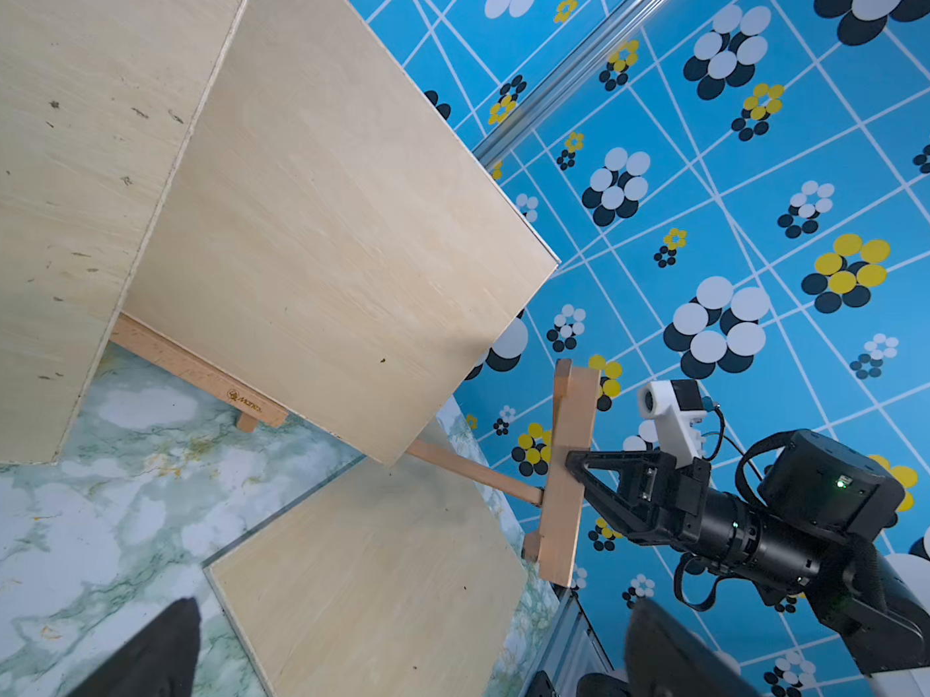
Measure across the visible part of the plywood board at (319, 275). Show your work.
Real size ≈ 28.2 cm
Opposite edges: (254, 387), (423, 97)
Apparent size = √((423 − 254)² + (387 − 97)²) = 336 px
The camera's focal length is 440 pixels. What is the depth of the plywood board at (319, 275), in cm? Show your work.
Depth = focal length × real size / apparent size = 440 × 28.2 / 336 = 36.9 cm
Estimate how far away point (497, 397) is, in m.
0.875
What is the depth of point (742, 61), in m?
0.627
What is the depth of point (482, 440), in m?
0.901
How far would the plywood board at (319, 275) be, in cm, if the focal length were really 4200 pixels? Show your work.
Depth = focal length × real size / apparent size = 4200 × 28.2 / 336 = 352.5 cm
